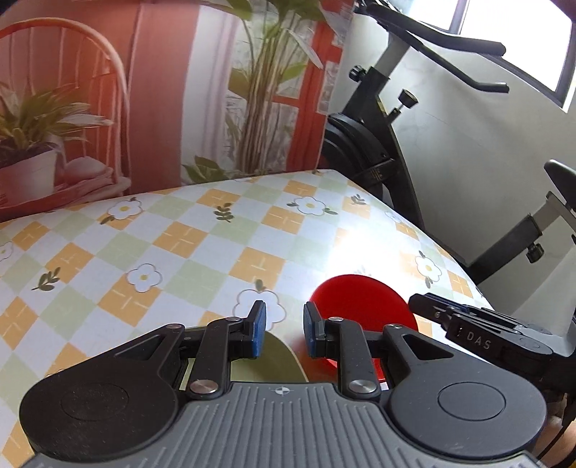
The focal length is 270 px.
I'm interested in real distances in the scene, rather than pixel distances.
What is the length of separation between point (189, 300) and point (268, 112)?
48.4 cm

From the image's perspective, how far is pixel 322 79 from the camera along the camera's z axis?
0.598 meters

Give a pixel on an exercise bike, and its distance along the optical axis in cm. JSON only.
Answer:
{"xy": [392, 119], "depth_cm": 66.7}

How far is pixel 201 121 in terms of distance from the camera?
1.668 ft

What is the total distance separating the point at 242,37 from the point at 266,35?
57mm

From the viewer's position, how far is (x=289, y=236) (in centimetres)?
40.2

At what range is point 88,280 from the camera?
26.3 centimetres

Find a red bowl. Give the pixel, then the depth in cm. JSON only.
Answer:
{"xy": [364, 306], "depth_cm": 28.8}

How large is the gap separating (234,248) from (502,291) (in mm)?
1049

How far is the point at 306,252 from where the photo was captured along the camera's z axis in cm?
38.4

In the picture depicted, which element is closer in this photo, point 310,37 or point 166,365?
point 166,365

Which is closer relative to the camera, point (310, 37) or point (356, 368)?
point (356, 368)

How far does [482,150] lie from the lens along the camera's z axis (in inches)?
27.94

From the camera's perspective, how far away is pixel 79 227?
1.044ft

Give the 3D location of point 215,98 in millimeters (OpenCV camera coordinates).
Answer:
(-140, -300, 488)

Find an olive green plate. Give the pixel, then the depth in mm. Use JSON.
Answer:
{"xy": [274, 360], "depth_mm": 223}

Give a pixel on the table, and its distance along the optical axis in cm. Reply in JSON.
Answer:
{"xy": [202, 245], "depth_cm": 35.2}

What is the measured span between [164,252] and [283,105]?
46.2cm

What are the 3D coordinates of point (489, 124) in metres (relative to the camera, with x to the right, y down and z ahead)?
(0.707, -0.405, 0.646)

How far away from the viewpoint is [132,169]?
0.483m

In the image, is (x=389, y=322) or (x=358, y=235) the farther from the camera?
(x=358, y=235)
